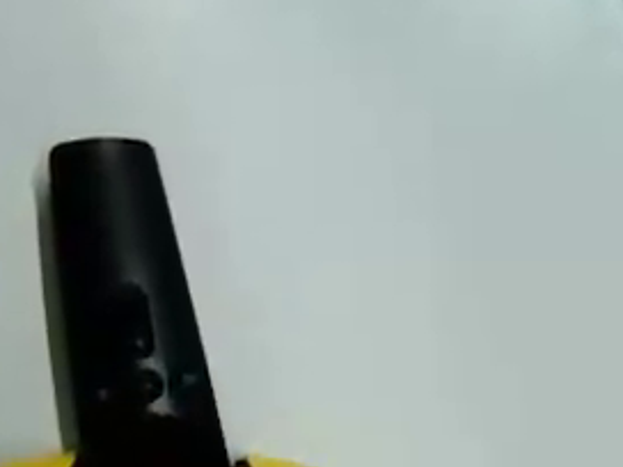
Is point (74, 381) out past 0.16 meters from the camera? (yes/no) no
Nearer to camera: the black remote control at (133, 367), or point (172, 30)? the black remote control at (133, 367)
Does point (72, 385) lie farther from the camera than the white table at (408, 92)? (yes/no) no
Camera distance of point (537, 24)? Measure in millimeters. 331 millimeters
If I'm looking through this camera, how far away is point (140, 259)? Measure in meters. 0.123 meters
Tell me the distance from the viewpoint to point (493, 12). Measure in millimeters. 313 millimeters
